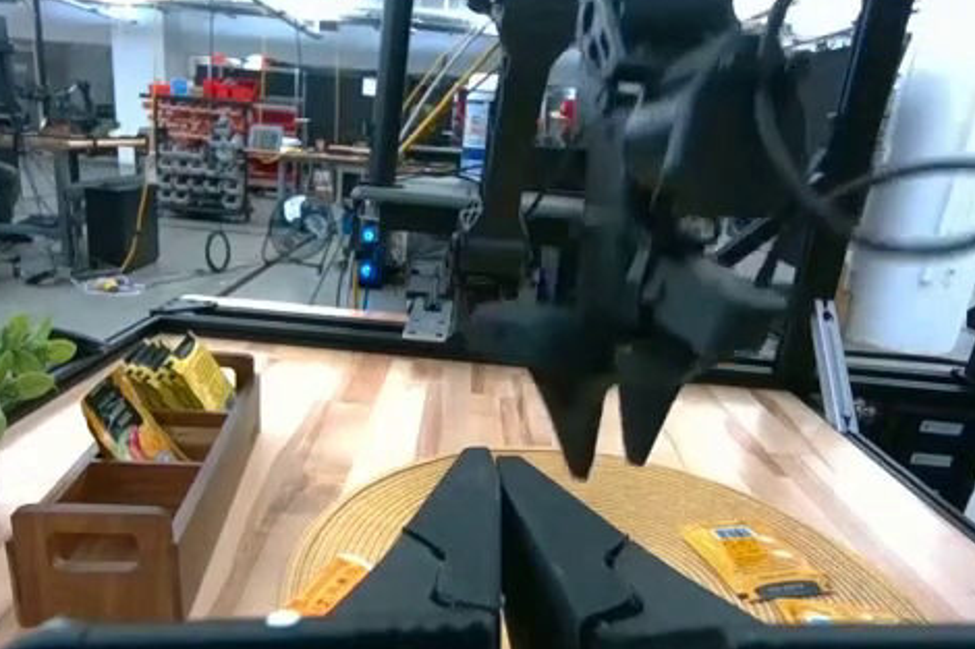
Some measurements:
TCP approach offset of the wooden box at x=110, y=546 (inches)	6.9
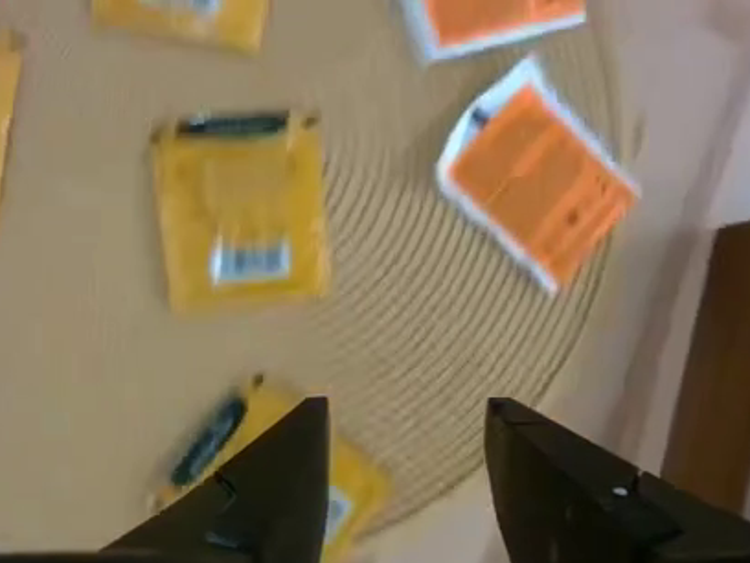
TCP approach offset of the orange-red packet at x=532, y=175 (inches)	6.4
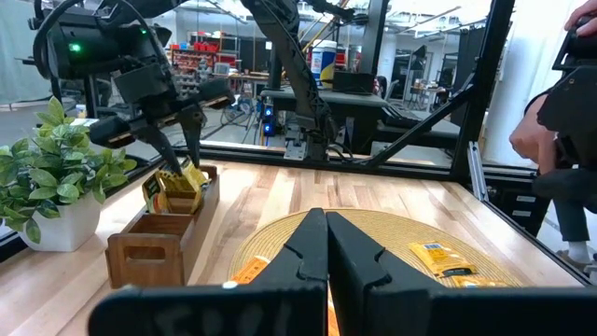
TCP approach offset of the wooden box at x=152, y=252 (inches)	6.9
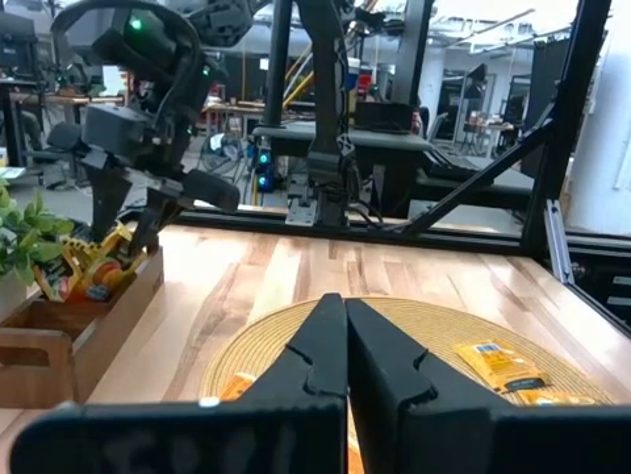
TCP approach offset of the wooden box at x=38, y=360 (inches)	7.1
